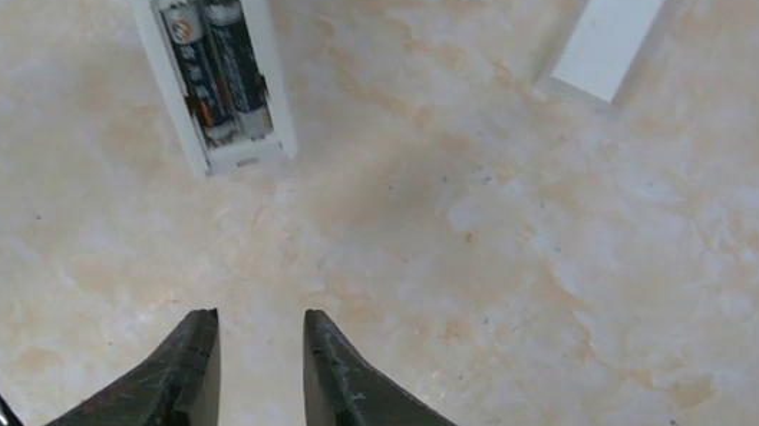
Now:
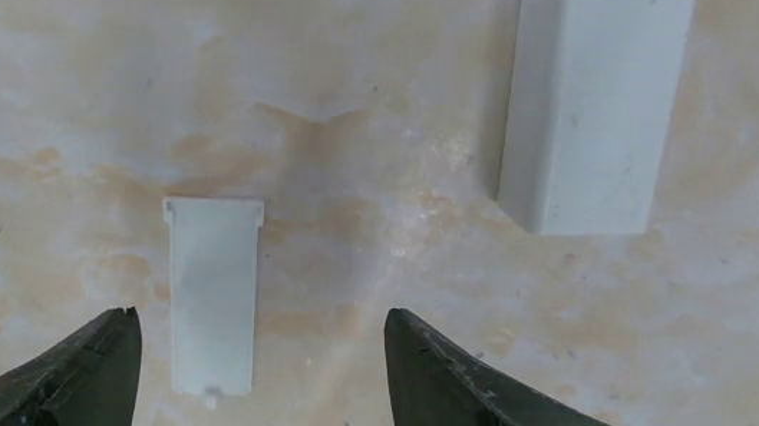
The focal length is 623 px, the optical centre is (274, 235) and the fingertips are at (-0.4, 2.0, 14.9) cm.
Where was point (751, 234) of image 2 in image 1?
[670, 173]
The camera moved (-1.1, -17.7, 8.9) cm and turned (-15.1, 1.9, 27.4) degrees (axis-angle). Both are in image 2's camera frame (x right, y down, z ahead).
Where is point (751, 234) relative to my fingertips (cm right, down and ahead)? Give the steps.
Match in image 1: (670, 173)
Lens distortion: small
With the camera's turn undone = (670, 173) rotated by (15.1, -1.9, -27.4) degrees = (563, -184)
Parallax in y = -184 - 234 = -418 px
Pixels from centre = -184 - 235 = -419 px
Depth = (focal length · move down - pixels from centre · move ahead) / parallax = (623 · (-17.7) - (-419) · 8.9) / (-418) = (-11027.1 - (-3729.1)) / (-418) = -7298 / (-418) = 17.5 cm
Right of the camera ≈ 13.6 cm
Down from the camera ≈ 0.0 cm
From the fingertips = (right, down, depth) - fingertips = (13.6, 0.0, 17.5) - (-0.4, 2.0, 14.9) = (14.0, -2.0, 2.6) cm
Between the fingers? no
